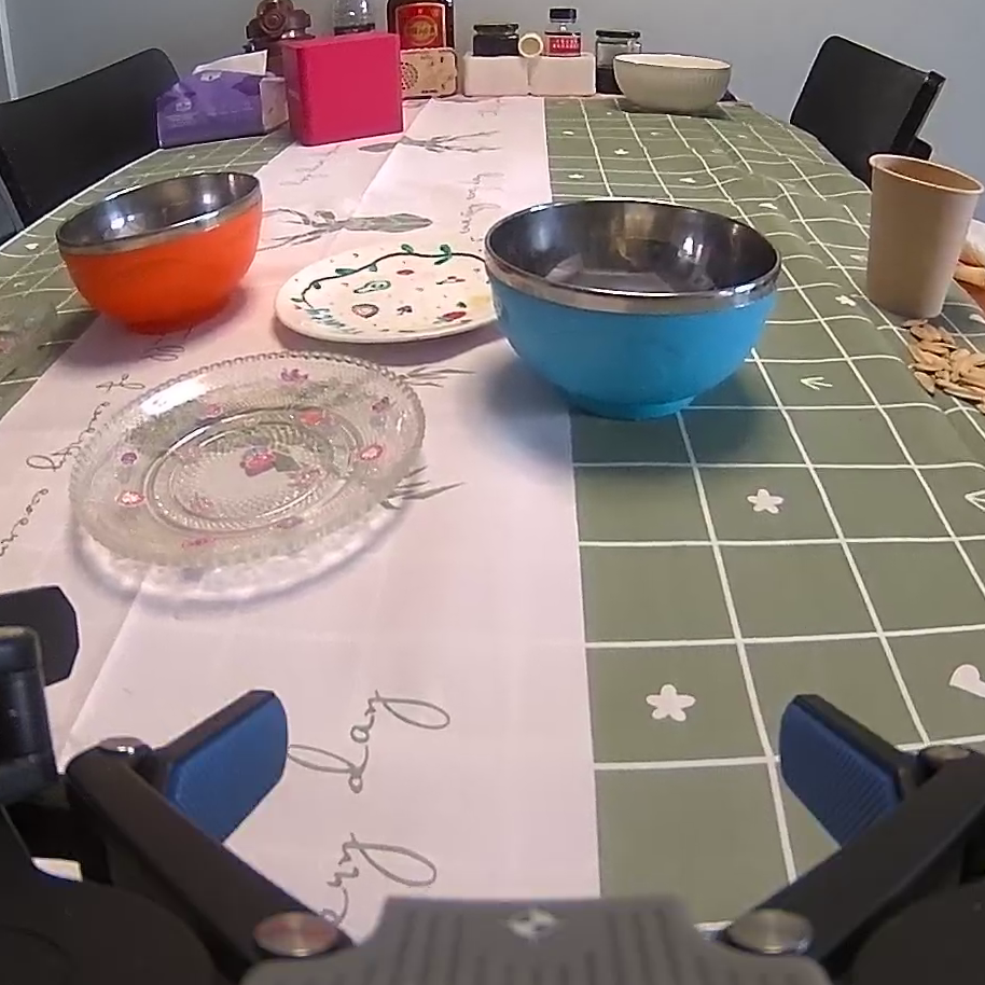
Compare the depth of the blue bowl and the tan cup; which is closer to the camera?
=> the blue bowl
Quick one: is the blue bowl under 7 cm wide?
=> no
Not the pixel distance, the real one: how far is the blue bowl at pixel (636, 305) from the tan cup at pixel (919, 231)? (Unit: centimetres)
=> around 24.1 cm
